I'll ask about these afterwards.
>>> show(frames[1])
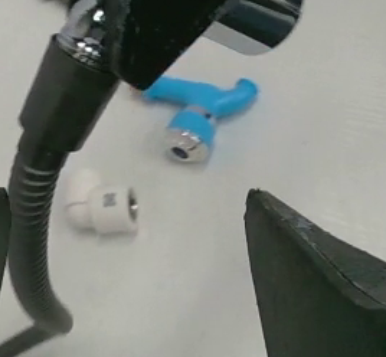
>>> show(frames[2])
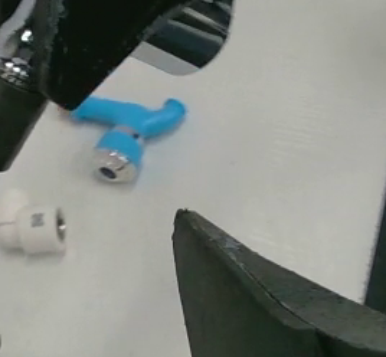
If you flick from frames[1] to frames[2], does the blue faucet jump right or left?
left
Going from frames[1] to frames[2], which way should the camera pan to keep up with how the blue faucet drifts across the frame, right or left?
left
